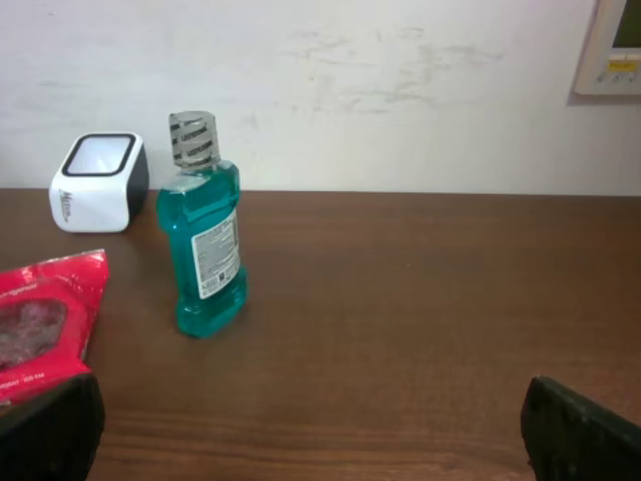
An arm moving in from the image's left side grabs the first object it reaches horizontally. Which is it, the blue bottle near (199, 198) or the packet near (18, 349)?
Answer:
the packet
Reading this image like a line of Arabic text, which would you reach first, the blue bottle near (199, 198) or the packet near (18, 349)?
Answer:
the blue bottle
